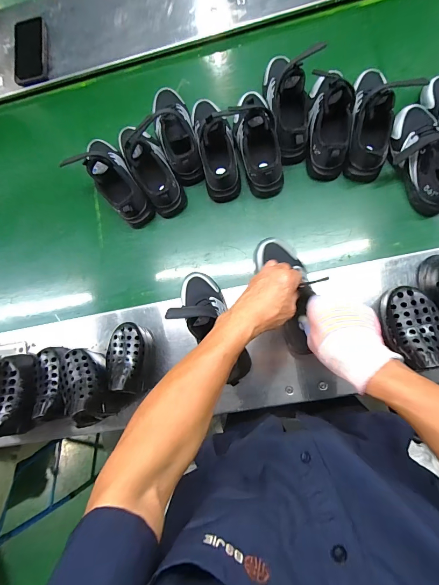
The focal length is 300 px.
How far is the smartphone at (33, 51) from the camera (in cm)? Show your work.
Opposite edges: (31, 18), (30, 85)
Real span parallel to the image plane ~ 15.9 cm
Span in the image = sqrt((31 - 30)**2 + (85 - 18)**2) = 67 px
Depth = focal length * real span / span in the image = 300 * 15.9 / 67 = 71.2 cm
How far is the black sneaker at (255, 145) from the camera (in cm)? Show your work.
Opposite edges: (246, 92), (268, 198)
Real span parallel to the image plane ~ 21.3 cm
Span in the image = sqrt((268 - 246)**2 + (198 - 92)**2) = 108 px
Depth = focal length * real span / span in the image = 300 * 21.3 / 108 = 59.2 cm
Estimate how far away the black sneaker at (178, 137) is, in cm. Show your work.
Opposite edges: (164, 87), (189, 186)
Real span parallel to the image plane ~ 21.6 cm
Span in the image = sqrt((189 - 164)**2 + (186 - 87)**2) = 102 px
Depth = focal length * real span / span in the image = 300 * 21.6 / 102 = 63.5 cm
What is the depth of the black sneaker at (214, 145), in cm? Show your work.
Opposite edges: (207, 99), (224, 203)
Real span parallel to the image plane ~ 21.0 cm
Span in the image = sqrt((224 - 207)**2 + (203 - 99)**2) = 105 px
Depth = focal length * real span / span in the image = 300 * 21.0 / 105 = 60.0 cm
